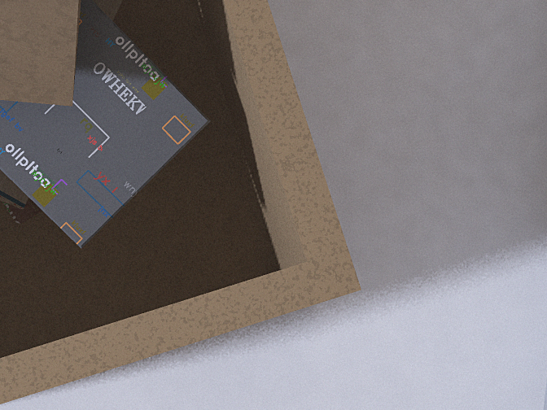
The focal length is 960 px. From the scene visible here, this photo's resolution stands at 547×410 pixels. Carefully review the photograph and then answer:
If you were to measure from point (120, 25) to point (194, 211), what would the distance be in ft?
0.329

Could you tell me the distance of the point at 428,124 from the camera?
481mm

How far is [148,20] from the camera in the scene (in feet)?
1.569

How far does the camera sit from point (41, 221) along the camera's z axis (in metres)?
0.465

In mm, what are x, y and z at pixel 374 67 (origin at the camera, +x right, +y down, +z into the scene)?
(51, -69, 483)

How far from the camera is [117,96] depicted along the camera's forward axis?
1.152ft

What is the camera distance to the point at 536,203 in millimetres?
479

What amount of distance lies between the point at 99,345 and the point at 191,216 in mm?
177

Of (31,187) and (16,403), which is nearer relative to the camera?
(31,187)

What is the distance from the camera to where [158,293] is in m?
0.464

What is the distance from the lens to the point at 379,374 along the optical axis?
467 mm

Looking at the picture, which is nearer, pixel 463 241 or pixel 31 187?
pixel 31 187

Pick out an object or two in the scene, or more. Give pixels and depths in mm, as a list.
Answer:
- box [89,136]: 351 mm

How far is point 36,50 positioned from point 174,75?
18.8 centimetres

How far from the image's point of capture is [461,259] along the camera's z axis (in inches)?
18.67

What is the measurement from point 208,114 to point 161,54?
0.125 feet

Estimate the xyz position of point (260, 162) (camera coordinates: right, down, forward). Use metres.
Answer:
(-0.005, -0.017, 0.371)

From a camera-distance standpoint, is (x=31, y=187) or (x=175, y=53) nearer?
(x=31, y=187)
